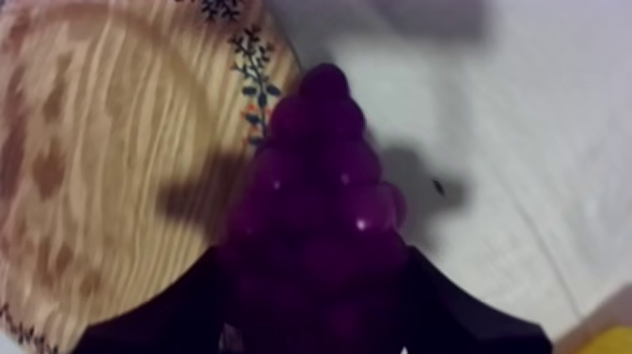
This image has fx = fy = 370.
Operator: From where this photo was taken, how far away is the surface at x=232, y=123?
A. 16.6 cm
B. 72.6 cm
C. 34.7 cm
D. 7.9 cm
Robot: A.
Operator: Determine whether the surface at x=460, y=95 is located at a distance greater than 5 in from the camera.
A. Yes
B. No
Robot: A.
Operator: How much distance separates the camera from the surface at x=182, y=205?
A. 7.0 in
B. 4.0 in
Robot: A.
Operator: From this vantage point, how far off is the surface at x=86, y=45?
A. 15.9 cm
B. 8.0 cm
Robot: A.
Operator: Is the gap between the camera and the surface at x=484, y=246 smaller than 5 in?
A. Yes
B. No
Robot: B.
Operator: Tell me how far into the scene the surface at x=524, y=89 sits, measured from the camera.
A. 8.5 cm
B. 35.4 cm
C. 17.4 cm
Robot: C.
